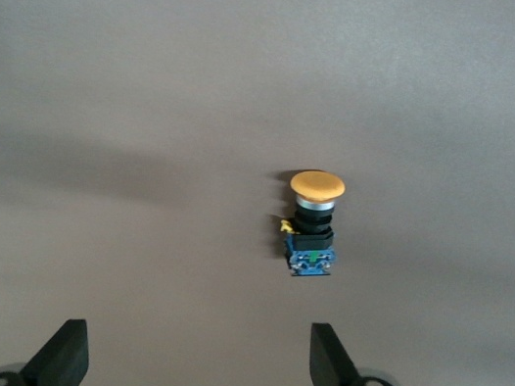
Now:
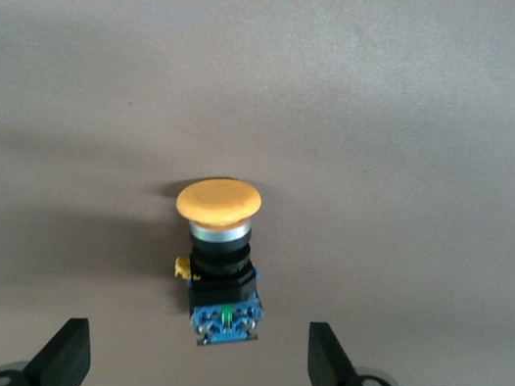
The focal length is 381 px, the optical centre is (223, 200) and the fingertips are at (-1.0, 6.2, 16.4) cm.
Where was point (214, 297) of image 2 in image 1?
[306, 246]
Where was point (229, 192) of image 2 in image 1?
[326, 180]
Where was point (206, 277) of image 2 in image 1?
[303, 232]
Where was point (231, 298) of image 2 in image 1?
[317, 247]
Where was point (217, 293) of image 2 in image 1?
[310, 243]
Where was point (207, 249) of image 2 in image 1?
[306, 213]
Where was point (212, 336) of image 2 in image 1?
[301, 271]
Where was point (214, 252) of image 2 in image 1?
[311, 216]
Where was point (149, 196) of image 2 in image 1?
[269, 179]
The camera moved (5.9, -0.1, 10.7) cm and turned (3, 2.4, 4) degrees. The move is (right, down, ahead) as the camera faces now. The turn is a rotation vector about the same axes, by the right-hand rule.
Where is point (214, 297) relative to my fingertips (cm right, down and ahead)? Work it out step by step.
In image 1: (306, 246)
Lens distortion: small
Without the rotation = (306, 246) rotated by (-3, -2.4, -4) degrees = (294, 261)
Parallax in x = 294 - 214 = 80 px
Pixels from centre = 294 - 223 = 71 px
Depth = (focal length * move right - pixels from centre * move ahead) / parallax = (381 * 5.9 - 71 * 10.7) / 80 = (2247.9 - 759.7) / 80 = 1488.2 / 80 = 18.6 cm
Right of the camera = (x - centre x) * depth / focal length = (214 - 223) * 18.6 / 381 = -0.4 cm
Down from the camera = (y - centre y) * depth / focal length = (297 - 200) * 18.6 / 381 = 4.7 cm
Offset = (right, down, depth) - fingertips = (-0.4, 4.7, 18.6) - (-1.0, 6.2, 16.4) = (0.6, -1.5, 2.2) cm
Would closing now pinch that exact spot? no
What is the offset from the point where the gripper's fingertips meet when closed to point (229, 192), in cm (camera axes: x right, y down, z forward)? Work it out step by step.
In image 1: (326, 180)
Lens distortion: small
Without the rotation = (326, 180) rotated by (-3, -2.4, -4) degrees = (308, 194)
Parallax in x = 308 - 229 = 79 px
Pixels from centre = 308 - 223 = 85 px
Depth = (focal length * move right - pixels from centre * move ahead) / parallax = (381 * 5.9 - 85 * 10.7) / 79 = (2247.9 - 909.5) / 79 = 1338.4 / 79 = 16.9 cm
Right of the camera = (x - centre x) * depth / focal length = (229 - 223) * 16.9 / 381 = 0.3 cm
Down from the camera = (y - centre y) * depth / focal length = (192 - 200) * 16.9 / 381 = -0.4 cm
Offset = (right, down, depth) - fingertips = (0.3, -0.4, 16.9) - (-1.0, 6.2, 16.4) = (1.3, -6.6, 0.5) cm
Would closing now pinch that exact spot? no
